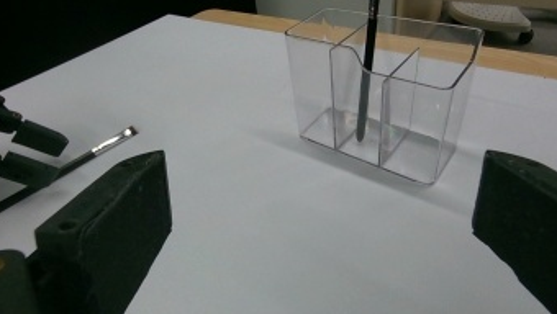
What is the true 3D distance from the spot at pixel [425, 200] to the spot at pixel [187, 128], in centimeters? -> 23.8
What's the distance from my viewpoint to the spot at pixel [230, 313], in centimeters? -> 21.3
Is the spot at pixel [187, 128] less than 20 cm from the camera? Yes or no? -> no
